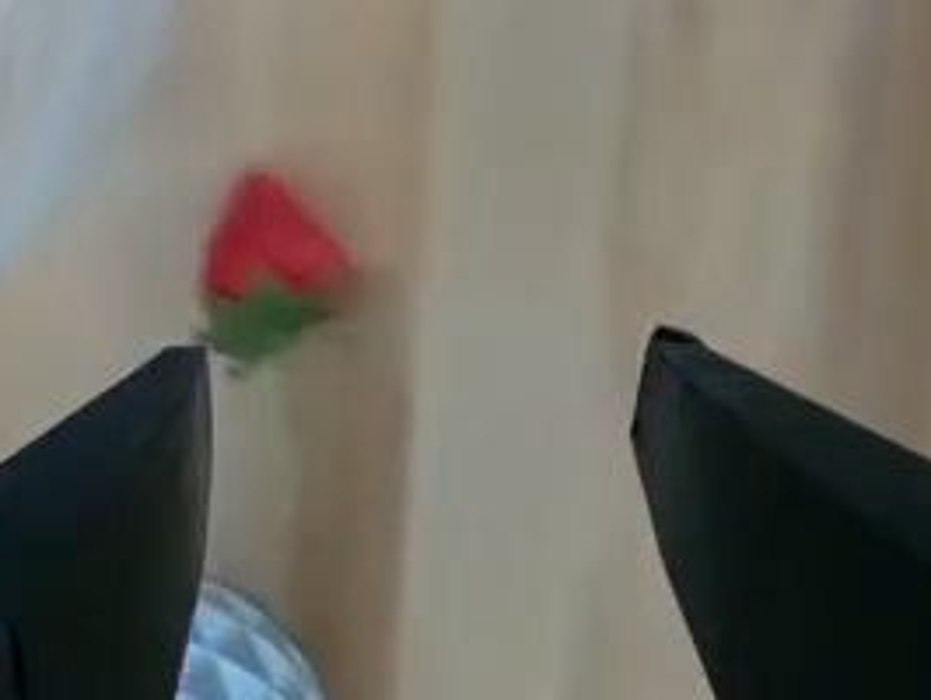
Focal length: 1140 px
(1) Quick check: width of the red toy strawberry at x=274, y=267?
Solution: 32 mm.
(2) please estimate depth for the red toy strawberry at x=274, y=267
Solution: 236 mm.
